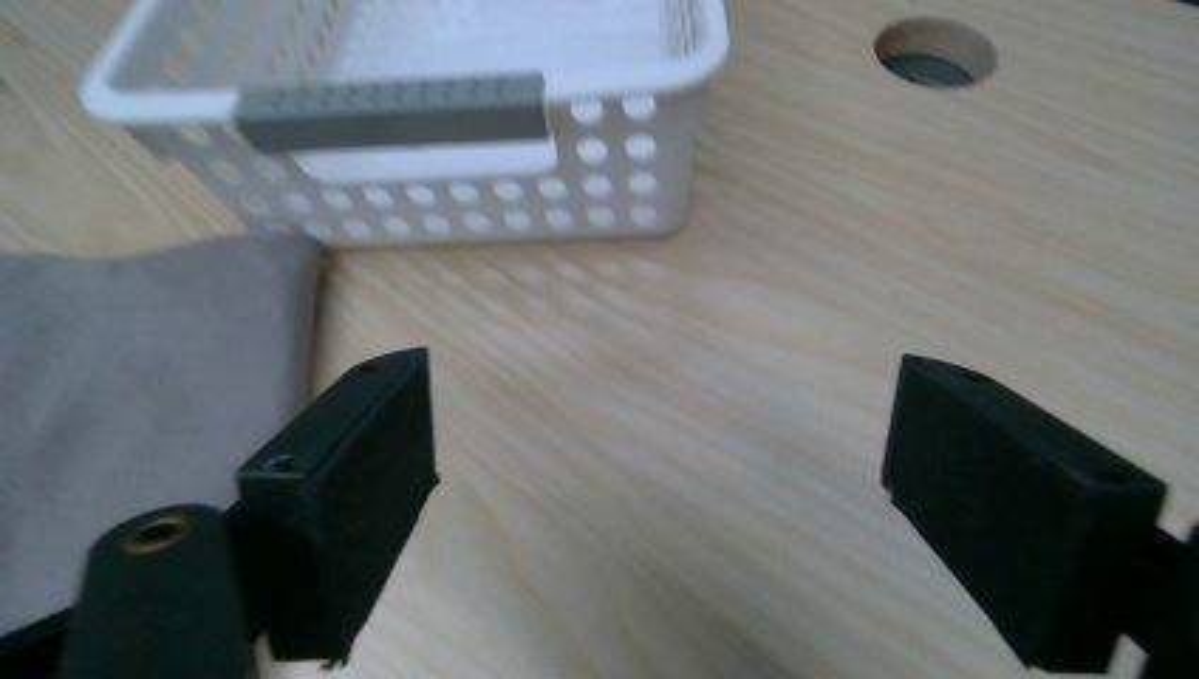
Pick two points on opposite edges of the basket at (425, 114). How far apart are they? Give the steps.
Real span ≈ 15.3 cm
Edges: (117, 123), (699, 123)
Span in pixels = 699 − 117 = 582 px
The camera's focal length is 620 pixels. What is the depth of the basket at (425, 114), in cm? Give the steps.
Distance = focal length × real span / span in pixels = 620 × 15.3 / 582 = 16.3 cm
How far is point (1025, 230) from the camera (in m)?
0.209
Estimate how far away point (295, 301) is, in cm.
19.7
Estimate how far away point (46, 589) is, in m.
0.149
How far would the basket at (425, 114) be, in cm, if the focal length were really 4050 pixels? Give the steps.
Distance = focal length × real span / span in pixels = 4050 × 15.3 / 582 = 106.5 cm
